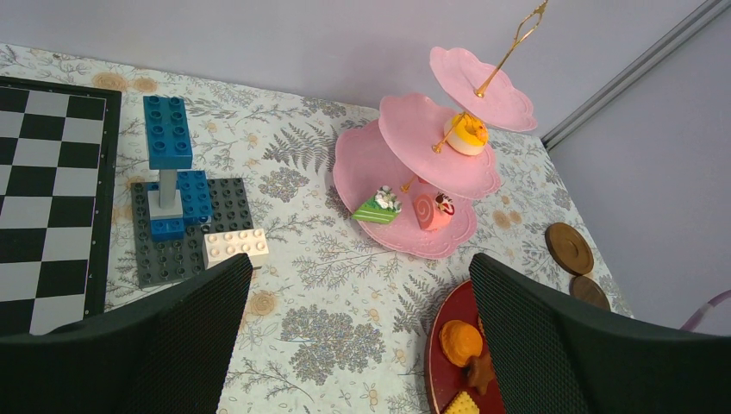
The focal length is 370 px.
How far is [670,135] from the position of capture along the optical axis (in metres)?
0.709

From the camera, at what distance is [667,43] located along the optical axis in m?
0.697

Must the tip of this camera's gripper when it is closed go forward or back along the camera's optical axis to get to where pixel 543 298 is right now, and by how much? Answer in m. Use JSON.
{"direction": "back", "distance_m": 0.054}

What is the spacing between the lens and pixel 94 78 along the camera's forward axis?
48.4 cm

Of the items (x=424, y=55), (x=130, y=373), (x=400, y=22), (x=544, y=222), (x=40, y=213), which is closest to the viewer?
(x=130, y=373)

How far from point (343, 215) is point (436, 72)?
0.230 meters

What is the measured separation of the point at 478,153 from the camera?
1.835ft

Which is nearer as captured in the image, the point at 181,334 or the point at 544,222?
the point at 181,334

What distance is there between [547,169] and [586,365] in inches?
33.79

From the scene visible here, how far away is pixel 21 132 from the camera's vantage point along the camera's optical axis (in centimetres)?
39.9

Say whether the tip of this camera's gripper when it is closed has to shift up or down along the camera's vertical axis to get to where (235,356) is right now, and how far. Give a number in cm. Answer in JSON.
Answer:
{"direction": "down", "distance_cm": 13.5}

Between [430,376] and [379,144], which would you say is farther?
[379,144]

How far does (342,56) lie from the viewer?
1.916 feet

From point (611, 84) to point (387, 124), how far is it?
0.590 meters

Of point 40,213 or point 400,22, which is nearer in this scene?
point 40,213

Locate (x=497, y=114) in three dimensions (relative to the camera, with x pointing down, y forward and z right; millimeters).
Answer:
(-117, 447, 158)

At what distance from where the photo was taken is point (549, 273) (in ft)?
2.172

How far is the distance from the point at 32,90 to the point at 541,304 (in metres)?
0.575

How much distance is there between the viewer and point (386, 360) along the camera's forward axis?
1.492ft

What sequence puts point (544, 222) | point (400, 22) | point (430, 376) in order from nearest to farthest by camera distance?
point (430, 376) < point (400, 22) < point (544, 222)

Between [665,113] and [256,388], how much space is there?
859 millimetres

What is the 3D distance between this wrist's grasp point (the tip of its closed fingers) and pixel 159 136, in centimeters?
23.8

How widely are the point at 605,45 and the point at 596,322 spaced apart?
79.8 centimetres

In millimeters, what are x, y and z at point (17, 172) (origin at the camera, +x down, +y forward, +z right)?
(-39, 377, -359)

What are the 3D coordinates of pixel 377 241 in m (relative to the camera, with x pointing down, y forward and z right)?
(0.044, 0.529, 0.015)

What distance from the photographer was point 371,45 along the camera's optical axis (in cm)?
57.6

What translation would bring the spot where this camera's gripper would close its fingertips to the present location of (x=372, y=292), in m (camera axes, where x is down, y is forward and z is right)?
(0.091, 0.346, 0.009)
